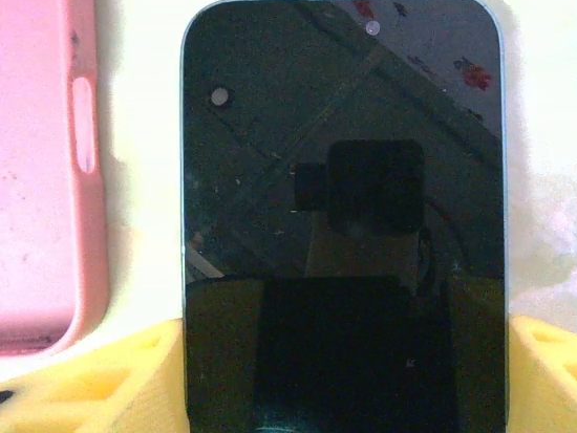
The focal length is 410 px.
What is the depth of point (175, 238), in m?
0.099
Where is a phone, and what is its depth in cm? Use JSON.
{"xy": [343, 118], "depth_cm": 8.7}
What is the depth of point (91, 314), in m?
0.095
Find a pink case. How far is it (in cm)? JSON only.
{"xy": [55, 288], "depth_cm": 9.9}
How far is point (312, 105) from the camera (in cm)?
8.7
